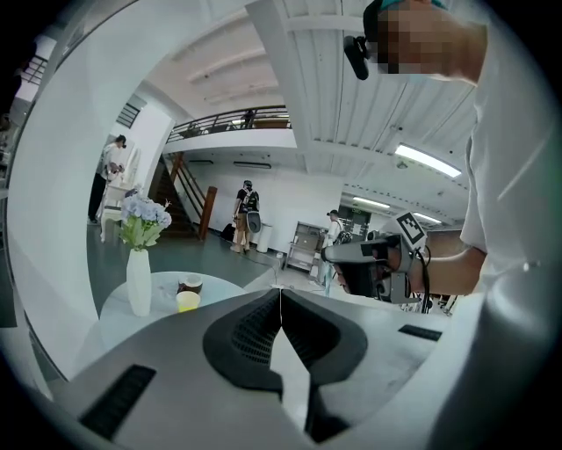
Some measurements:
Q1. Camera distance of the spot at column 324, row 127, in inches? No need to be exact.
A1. The camera is 73 in from the spot at column 324, row 127.

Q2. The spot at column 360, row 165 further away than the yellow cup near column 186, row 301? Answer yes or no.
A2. yes

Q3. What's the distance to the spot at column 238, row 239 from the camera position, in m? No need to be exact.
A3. Maybe 2.77 m.

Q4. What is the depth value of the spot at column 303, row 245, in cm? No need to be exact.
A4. Looks like 333 cm.

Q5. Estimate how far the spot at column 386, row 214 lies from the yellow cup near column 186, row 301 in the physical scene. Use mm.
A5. They're about 5974 mm apart.

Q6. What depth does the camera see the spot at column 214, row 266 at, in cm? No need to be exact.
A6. Maybe 173 cm.

